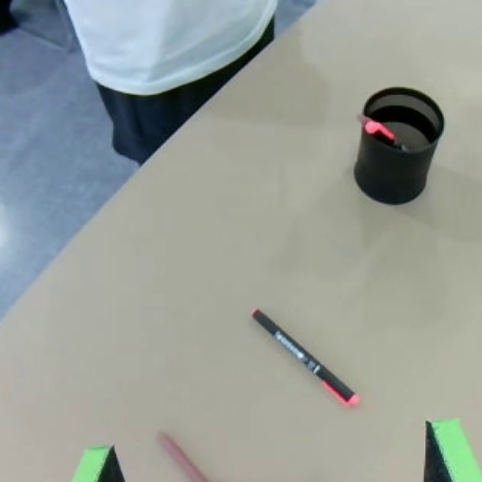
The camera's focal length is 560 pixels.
Operator: If the thin reddish-brown pen at (199, 481) tows the black pen at (329, 380) behind it, which way is the pair heading in the image, right or left?
Robot: left
Operator: Asked to hand over the right-hand one of the two as seen in the picture, which would you give, the black pen at (329, 380) or the thin reddish-brown pen at (199, 481)?
Robot: the black pen
